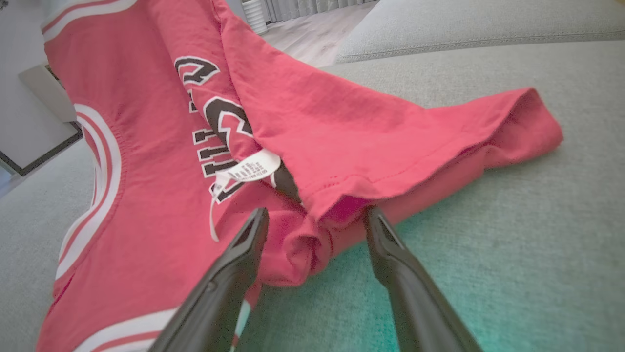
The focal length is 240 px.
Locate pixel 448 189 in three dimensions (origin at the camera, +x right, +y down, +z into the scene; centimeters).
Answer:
(7.0, -0.3, 12.3)

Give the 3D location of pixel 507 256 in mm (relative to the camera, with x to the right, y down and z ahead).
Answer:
(85, 27, 103)

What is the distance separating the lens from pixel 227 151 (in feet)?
0.604

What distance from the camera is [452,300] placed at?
98mm

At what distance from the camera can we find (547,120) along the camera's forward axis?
12.8 cm

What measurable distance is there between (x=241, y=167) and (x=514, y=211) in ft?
0.465

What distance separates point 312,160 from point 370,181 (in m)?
0.031

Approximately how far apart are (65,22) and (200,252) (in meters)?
0.234

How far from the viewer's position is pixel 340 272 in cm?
11.9

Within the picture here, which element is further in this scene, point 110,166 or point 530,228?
point 110,166

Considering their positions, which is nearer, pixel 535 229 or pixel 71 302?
pixel 535 229

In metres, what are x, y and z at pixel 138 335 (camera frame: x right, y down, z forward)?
(-0.093, 0.074, 0.125)

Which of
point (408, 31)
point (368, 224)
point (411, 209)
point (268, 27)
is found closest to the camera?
point (368, 224)

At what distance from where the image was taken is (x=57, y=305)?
5.81 inches

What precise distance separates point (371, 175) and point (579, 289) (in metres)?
0.093

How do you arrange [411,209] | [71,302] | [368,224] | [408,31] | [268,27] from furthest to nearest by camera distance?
[268,27]
[408,31]
[71,302]
[411,209]
[368,224]

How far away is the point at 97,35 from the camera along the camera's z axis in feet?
0.621

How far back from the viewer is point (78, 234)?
163 millimetres

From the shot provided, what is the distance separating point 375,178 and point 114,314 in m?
0.164

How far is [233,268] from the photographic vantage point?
76mm

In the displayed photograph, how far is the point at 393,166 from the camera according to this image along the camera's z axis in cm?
12.2

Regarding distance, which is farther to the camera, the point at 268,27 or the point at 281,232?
the point at 268,27

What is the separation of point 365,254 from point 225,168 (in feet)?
0.387
